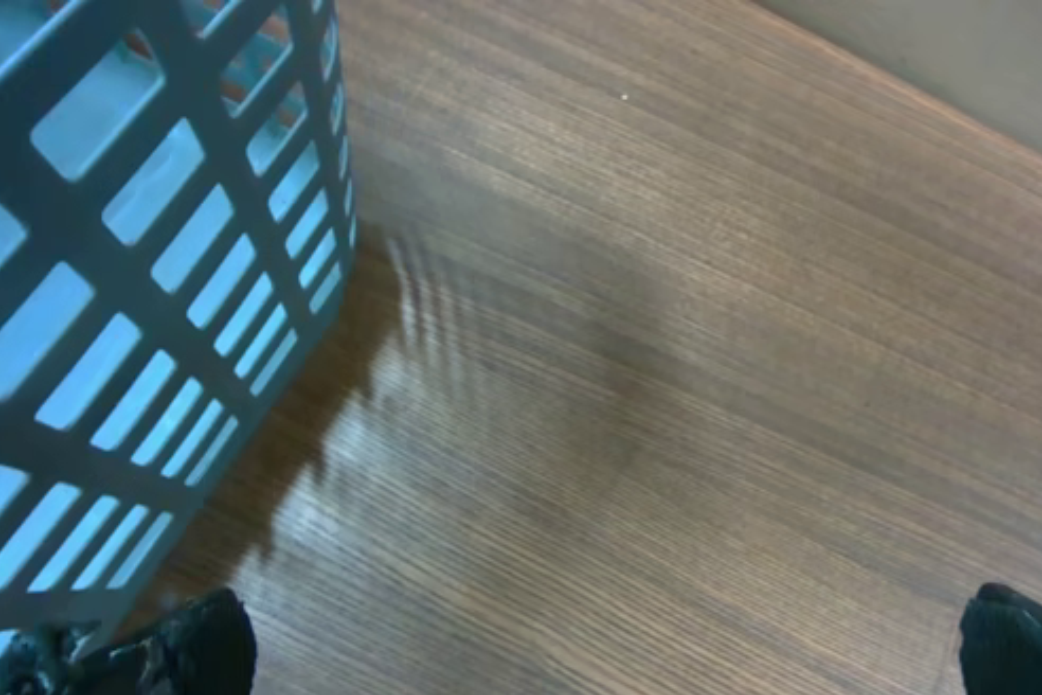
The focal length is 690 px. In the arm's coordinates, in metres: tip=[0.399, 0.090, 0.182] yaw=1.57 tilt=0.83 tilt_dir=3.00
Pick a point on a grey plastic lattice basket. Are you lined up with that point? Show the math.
Grey plastic lattice basket: pixel (147, 232)
Going straight down, the gripper lands at: (535, 640)
Gap right in the picture ≈ -0.093 m
Gap up in the picture ≈ 0.079 m
Picture right, in the arm's axes = (cos(yaw), sin(yaw)) = (cos(1.57), sin(1.57)) = (0.001, 1.000)
Picture up, in the arm's axes = (-sin(yaw), cos(yaw)) = (-1.000, 0.001)
Move = gap right * picture right + gap up * picture up = -0.093 * (0.001, 1.000) + 0.079 * (-1.000, 0.001) = (-0.079, -0.093) m
Target = tip + move = (0.399, 0.090) + (-0.079, -0.093) = (0.320, -0.003) m
Distance to move = sqrt((-0.079)^2 + (-0.093)^2) = 0.122 m
Lined up (within 0.02 m)? 0.122 >= 0.02, so no
